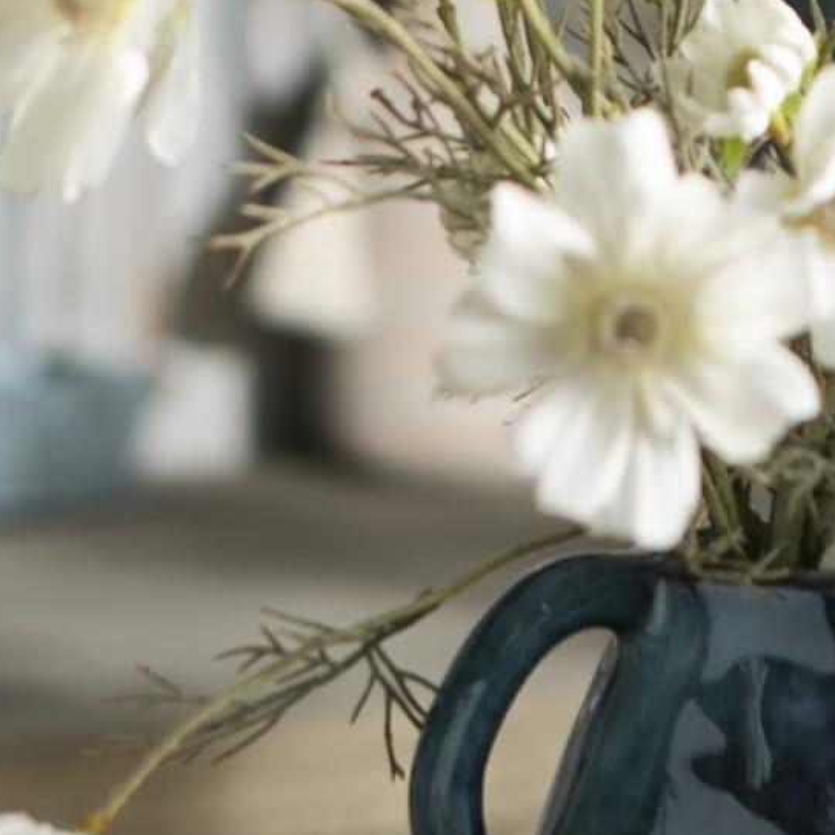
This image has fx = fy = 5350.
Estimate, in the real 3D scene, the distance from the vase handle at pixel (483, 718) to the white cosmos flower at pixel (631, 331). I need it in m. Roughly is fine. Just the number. 0.14
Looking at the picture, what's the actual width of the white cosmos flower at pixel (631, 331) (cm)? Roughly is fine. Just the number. 8
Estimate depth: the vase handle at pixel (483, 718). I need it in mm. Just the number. 1108
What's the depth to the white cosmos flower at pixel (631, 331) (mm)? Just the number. 996
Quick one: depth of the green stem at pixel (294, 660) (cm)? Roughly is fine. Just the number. 108
